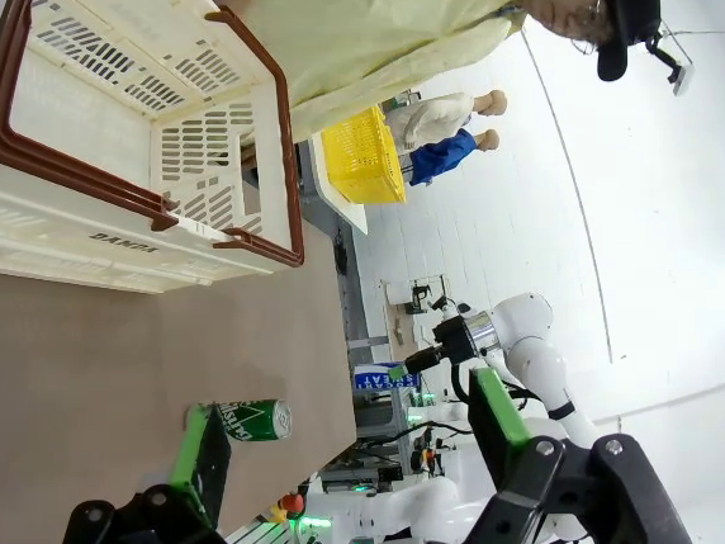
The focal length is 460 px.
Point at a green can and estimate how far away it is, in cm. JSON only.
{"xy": [243, 421], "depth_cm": 53.9}
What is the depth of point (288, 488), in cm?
78.6
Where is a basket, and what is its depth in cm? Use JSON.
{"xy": [118, 129], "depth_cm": 51.8}
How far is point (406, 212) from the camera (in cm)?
463.1
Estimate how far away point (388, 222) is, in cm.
468.2
